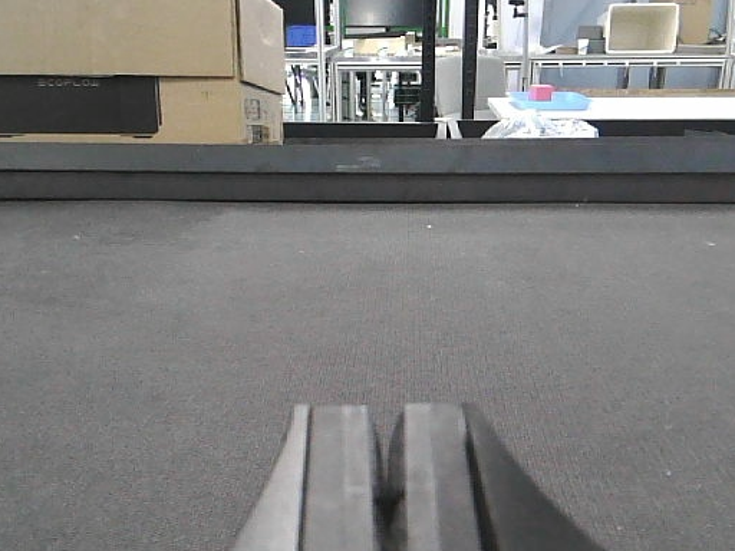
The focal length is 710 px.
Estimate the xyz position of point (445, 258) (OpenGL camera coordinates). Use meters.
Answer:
(0.077, 0.016, -0.702)

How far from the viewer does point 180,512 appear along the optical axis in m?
0.35

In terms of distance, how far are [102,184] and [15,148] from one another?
0.380ft

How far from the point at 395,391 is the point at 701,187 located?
24.39 inches

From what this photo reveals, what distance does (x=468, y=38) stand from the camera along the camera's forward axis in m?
1.76

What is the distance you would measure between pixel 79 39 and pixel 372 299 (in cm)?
57.6

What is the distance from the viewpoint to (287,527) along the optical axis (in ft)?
0.29

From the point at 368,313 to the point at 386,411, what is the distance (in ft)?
0.50

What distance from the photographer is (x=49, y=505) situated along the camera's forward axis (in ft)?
1.17

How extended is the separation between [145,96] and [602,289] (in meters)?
0.63

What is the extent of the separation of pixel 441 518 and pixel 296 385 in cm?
38.7

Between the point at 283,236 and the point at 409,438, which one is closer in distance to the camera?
the point at 409,438

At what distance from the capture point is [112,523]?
1.123ft

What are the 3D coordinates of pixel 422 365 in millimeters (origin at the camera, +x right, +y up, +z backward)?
(38, -62, -491)

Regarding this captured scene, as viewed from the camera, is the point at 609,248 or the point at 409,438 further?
the point at 609,248

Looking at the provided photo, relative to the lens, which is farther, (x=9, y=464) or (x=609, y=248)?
(x=609, y=248)

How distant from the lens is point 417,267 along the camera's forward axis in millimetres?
681

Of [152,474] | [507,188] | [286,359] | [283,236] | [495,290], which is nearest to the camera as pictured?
[152,474]

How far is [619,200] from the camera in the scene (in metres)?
0.90

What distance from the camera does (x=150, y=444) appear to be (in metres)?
0.41

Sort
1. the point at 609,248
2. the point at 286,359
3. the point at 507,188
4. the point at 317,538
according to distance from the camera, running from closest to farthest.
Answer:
the point at 317,538, the point at 286,359, the point at 609,248, the point at 507,188

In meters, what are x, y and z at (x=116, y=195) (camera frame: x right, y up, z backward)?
(-0.333, 0.107, -0.958)

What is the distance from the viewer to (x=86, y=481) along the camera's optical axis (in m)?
0.38
